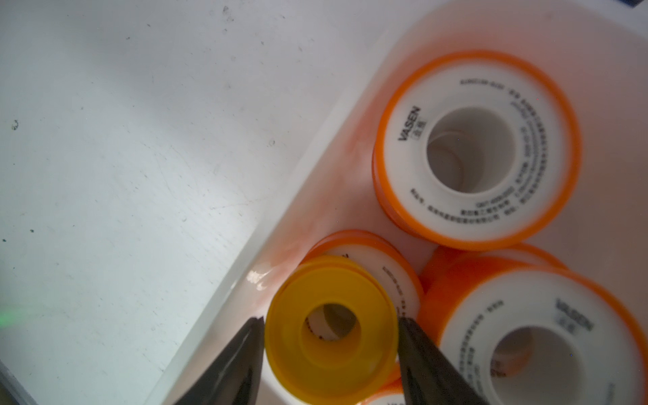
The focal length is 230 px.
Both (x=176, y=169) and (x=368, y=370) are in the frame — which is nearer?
(x=368, y=370)

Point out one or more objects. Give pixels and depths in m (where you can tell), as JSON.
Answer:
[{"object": "sealing tape spool", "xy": [329, 373]}, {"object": "orange spool", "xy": [396, 276], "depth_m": 0.104}, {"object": "storage box", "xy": [258, 276]}]

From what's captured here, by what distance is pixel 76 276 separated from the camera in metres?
0.160

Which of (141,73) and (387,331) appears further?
(141,73)

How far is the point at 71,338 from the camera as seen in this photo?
15.9cm

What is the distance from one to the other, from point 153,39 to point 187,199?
108mm

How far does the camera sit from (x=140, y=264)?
155 mm

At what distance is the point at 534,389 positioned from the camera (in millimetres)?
87

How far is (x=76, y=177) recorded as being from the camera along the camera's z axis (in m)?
0.162

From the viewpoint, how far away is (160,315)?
15.2cm

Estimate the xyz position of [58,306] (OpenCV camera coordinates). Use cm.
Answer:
(-18.9, 7.0, 16.0)

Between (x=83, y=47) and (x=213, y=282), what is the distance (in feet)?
0.608

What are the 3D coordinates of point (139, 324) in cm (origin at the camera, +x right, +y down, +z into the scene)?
(-12.7, 7.8, 15.4)

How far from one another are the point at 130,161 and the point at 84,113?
0.050 m

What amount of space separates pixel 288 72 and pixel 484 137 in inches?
4.66

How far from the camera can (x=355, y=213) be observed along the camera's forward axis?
5.44 inches

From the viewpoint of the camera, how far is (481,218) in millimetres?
84
